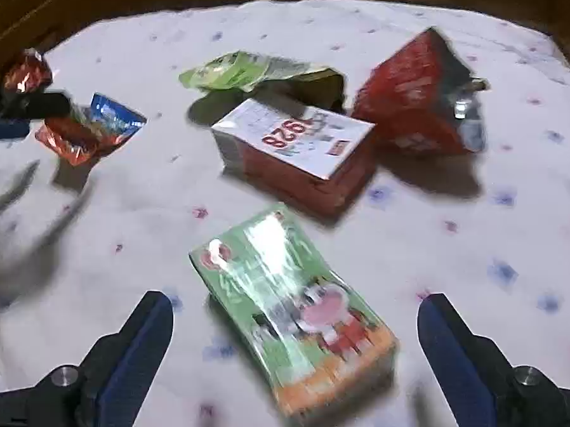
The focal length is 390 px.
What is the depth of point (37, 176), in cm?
27.8
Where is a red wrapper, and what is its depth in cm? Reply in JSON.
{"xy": [419, 102], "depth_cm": 18.1}
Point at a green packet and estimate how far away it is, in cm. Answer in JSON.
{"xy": [320, 346], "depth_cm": 13.0}
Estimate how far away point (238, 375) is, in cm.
15.4
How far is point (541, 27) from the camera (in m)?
1.216
